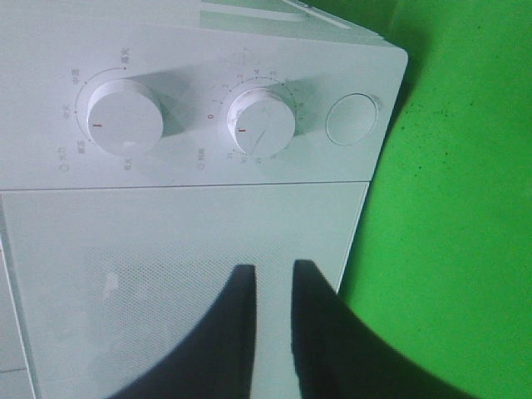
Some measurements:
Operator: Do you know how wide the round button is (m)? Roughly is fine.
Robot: 0.03
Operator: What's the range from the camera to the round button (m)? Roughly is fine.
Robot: 0.26
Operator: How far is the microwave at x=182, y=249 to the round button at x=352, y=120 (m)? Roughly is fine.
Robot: 0.14
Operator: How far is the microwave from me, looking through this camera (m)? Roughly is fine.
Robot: 0.29
